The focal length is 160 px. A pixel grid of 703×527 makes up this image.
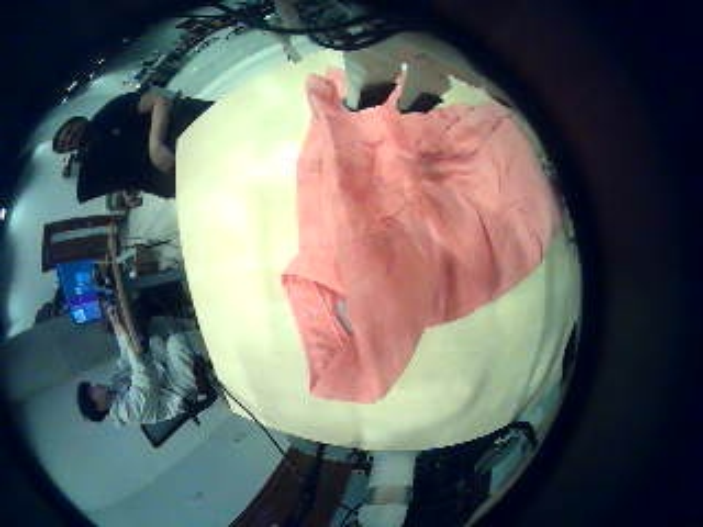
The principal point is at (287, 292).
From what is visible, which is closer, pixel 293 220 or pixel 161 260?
pixel 293 220

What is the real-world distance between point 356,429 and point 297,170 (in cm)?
40.5

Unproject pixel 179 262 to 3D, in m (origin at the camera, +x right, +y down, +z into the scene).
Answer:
(-1.264, -0.349, 1.690)

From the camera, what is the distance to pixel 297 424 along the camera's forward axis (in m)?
0.285

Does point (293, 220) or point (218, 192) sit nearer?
point (293, 220)

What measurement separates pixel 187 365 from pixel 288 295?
3.435ft

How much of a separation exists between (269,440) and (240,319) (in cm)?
176.2

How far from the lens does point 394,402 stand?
0.183 metres

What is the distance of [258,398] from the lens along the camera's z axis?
1.044 ft

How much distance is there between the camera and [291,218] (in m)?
0.195

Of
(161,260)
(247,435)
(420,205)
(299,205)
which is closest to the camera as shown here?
(420,205)

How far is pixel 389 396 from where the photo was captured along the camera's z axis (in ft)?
0.607

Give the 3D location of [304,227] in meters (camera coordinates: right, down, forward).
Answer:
(0.019, -0.075, 0.180)

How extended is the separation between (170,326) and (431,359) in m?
1.433

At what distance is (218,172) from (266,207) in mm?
130

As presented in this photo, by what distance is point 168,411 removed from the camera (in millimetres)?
808

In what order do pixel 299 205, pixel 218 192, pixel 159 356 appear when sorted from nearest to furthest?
pixel 299 205, pixel 218 192, pixel 159 356

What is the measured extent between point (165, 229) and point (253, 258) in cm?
219.8

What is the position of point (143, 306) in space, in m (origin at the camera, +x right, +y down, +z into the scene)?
(-1.534, 0.152, 1.401)

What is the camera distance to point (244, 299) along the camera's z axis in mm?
261

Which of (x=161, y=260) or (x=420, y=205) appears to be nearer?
(x=420, y=205)

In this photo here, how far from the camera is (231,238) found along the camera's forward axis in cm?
24.6

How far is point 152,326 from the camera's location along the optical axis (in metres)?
1.032
